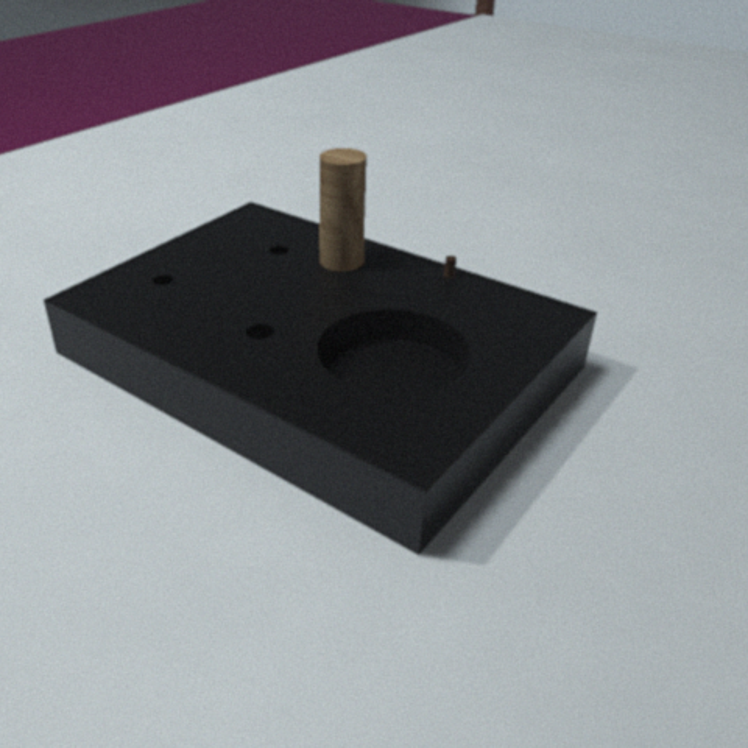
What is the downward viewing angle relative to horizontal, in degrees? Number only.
35

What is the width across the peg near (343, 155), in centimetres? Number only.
1.8

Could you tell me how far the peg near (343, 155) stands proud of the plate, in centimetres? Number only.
4.5

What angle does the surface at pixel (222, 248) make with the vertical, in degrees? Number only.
90

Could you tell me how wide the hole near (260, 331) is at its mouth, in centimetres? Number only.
1.0

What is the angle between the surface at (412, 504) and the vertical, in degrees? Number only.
0

